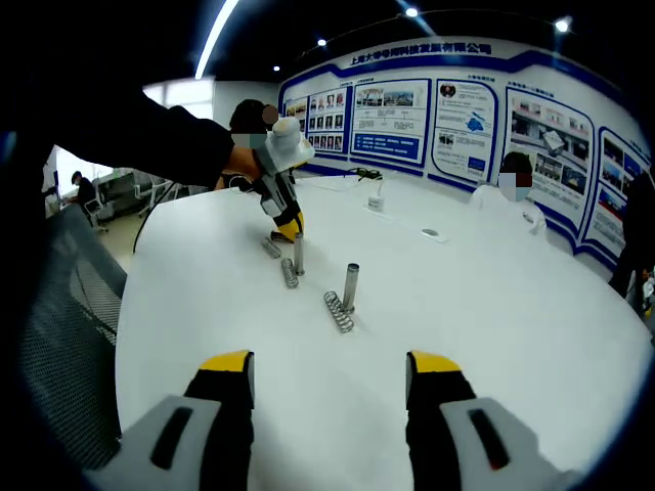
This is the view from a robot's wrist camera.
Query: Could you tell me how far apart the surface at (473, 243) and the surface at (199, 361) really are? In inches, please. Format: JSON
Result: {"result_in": 21.6}
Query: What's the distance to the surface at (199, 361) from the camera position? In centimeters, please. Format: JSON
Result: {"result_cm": 15.0}
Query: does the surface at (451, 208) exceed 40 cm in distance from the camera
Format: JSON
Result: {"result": true}
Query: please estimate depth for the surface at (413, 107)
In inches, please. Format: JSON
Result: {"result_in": 73.1}
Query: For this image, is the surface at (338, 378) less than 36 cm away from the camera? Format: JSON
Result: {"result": true}
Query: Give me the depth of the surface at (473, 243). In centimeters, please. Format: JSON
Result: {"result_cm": 43.1}
